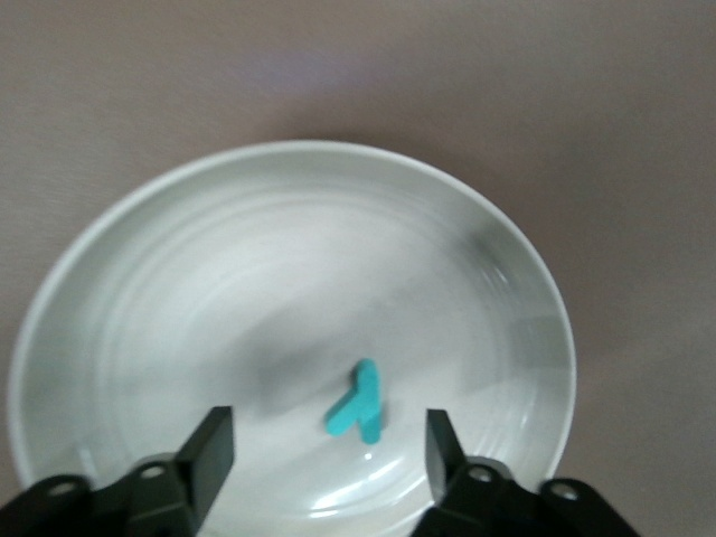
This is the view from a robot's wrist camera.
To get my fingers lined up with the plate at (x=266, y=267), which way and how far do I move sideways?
It's 0.9 inches left.

